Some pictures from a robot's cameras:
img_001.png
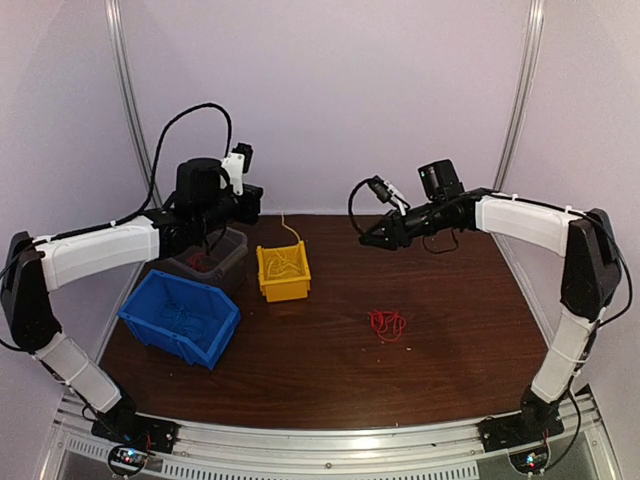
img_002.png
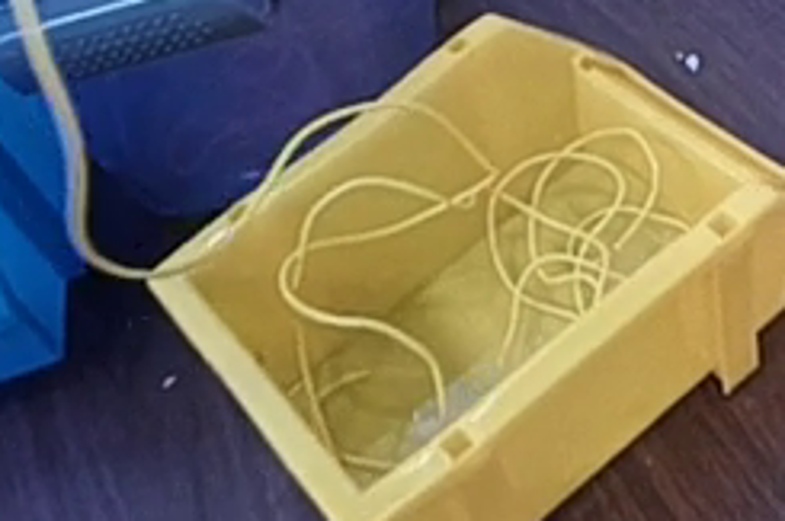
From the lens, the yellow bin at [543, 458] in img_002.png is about 283 mm away.
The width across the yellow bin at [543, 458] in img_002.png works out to 127 mm.
